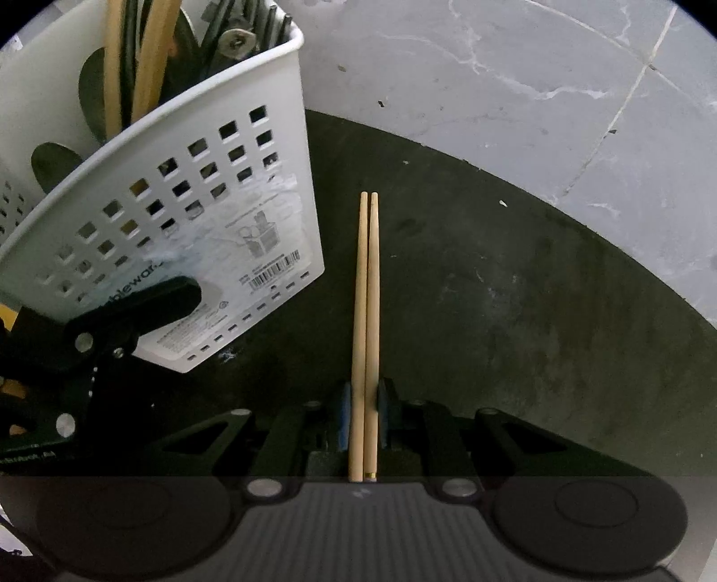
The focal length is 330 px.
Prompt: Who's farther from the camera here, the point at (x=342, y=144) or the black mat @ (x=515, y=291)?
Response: the point at (x=342, y=144)

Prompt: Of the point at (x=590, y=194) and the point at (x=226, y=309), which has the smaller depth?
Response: the point at (x=226, y=309)

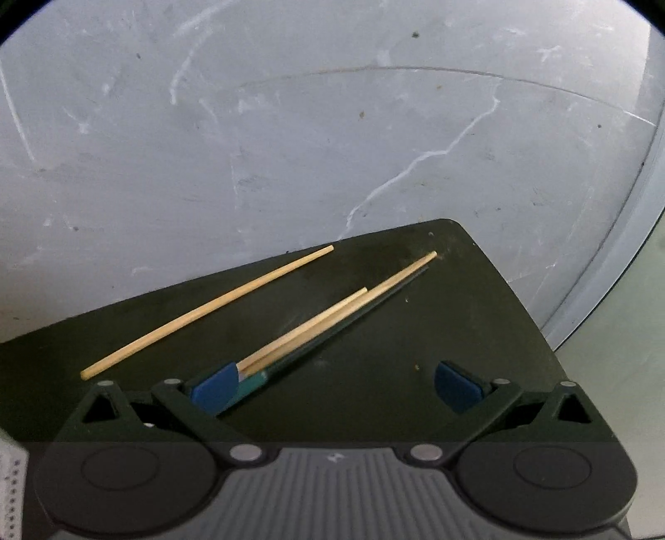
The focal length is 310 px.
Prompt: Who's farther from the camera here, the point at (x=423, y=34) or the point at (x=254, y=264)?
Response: the point at (x=254, y=264)

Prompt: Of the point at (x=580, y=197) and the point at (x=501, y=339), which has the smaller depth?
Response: the point at (x=501, y=339)

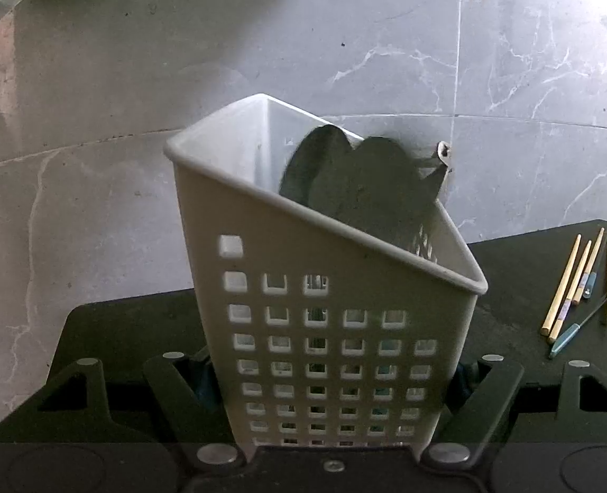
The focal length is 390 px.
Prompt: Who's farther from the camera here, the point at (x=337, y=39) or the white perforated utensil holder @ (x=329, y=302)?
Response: the point at (x=337, y=39)

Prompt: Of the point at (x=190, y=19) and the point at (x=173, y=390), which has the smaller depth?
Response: the point at (x=173, y=390)

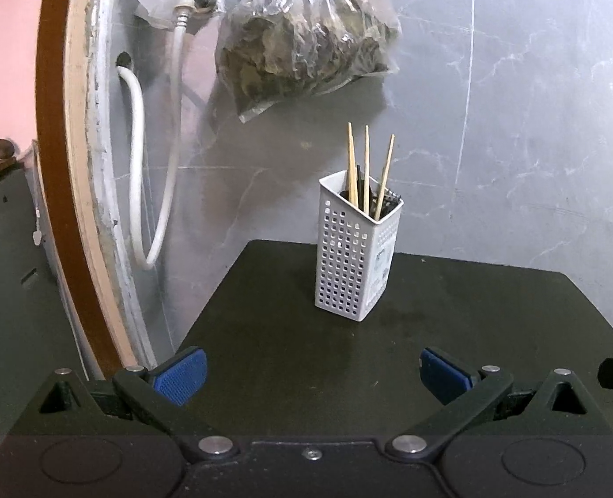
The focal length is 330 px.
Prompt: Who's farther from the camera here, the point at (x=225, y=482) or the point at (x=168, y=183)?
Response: the point at (x=168, y=183)

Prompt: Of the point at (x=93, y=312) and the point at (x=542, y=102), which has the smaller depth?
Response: the point at (x=542, y=102)

